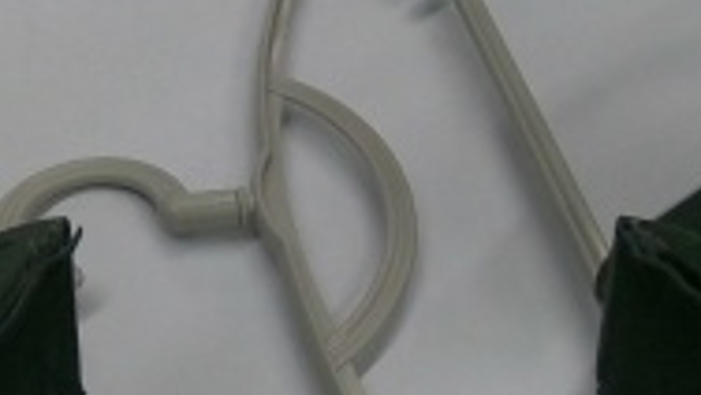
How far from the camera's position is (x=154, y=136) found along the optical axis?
28.8cm

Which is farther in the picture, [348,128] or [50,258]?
[348,128]

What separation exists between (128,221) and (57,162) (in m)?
0.038

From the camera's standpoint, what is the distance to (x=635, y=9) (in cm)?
37.6

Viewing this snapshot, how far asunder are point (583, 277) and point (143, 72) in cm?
17.7

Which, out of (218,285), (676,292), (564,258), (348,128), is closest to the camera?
(676,292)

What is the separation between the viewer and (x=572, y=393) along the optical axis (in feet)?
0.795

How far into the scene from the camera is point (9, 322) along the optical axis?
7.4 centimetres

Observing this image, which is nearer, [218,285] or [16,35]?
[218,285]

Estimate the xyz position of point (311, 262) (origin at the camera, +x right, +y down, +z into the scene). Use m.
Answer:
(-0.013, 0.021, 0.261)

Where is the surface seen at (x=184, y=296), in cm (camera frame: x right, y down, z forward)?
(-5.2, 3.1, 24.5)

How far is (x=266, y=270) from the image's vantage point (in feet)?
0.840

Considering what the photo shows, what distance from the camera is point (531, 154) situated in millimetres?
306

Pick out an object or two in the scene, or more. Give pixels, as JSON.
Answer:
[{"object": "pale grey plastic hanger", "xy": [341, 240]}]

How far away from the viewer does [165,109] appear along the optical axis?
11.70 inches

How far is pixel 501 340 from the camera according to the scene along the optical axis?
0.824 ft

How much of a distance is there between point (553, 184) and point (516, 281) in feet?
0.156

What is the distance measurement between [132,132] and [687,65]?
22.9 centimetres
